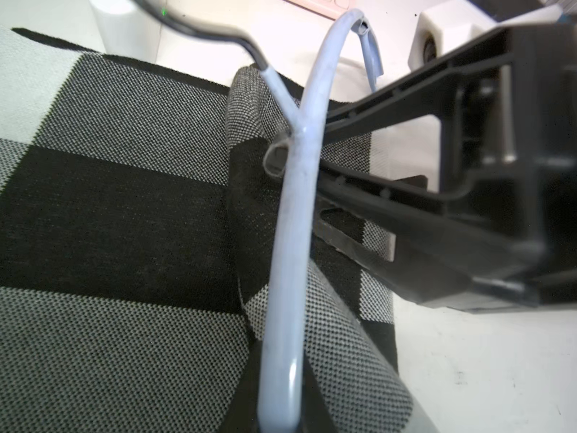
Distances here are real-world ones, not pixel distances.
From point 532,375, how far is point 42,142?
35.7 centimetres

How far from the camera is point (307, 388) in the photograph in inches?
2.75

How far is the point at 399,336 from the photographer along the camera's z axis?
165 millimetres

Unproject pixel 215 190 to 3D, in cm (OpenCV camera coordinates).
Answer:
(-4.9, -1.6, 15.9)

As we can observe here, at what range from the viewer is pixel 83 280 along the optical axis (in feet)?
0.400

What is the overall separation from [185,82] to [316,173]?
0.519 ft

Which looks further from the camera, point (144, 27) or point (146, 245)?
point (144, 27)

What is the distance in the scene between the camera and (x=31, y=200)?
127 millimetres

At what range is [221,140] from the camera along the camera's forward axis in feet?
0.567

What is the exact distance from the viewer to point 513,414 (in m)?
0.168

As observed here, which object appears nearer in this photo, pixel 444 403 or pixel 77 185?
pixel 77 185

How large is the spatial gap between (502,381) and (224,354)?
0.191 metres

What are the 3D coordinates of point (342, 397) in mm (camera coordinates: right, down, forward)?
(18, 57, 82)

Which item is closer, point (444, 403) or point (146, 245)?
point (146, 245)

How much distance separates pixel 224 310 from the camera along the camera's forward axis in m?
0.136

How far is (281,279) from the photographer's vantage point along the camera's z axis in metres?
0.068

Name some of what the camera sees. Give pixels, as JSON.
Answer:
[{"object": "pale blue hanger", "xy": [293, 224]}]

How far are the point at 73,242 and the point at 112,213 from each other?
23 mm
